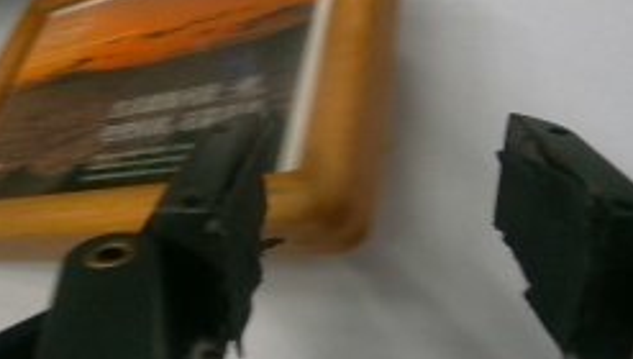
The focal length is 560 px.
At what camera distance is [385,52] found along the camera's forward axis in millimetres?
150

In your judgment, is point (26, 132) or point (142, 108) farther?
point (26, 132)

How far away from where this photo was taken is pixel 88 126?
176 millimetres

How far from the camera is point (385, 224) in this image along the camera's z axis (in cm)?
17.7

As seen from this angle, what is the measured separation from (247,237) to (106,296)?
0.025 m

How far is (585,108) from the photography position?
18.0 centimetres

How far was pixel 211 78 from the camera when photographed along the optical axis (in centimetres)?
16.0

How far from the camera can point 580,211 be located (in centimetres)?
7.0

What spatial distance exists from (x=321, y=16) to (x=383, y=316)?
86mm

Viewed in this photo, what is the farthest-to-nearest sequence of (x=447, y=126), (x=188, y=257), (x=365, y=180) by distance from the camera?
(x=447, y=126) → (x=365, y=180) → (x=188, y=257)

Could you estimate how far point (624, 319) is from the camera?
0.230 feet

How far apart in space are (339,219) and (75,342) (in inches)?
2.66

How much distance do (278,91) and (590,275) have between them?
88 mm

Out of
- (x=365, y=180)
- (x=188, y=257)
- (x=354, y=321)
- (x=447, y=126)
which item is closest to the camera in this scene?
(x=188, y=257)

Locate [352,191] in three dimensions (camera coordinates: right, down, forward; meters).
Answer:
(0.008, 0.002, 0.125)

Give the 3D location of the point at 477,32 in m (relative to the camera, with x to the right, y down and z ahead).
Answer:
(0.061, -0.056, 0.205)

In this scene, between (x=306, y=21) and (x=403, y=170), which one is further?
(x=403, y=170)

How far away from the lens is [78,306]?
63 mm

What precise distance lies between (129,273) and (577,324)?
0.056m

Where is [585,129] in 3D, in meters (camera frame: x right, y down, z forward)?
(0.087, -0.016, 0.177)

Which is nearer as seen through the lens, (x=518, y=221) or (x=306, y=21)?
(x=518, y=221)

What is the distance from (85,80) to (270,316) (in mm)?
101

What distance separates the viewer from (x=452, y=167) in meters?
0.181
